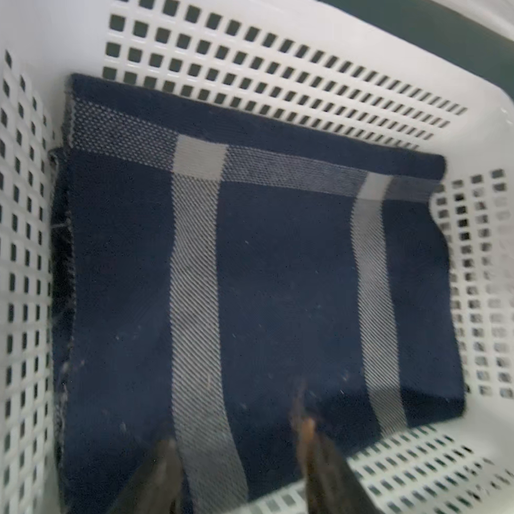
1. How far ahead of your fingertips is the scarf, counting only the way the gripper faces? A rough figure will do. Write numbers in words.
Thirteen centimetres.
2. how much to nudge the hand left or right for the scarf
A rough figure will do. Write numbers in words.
Right: one centimetre.
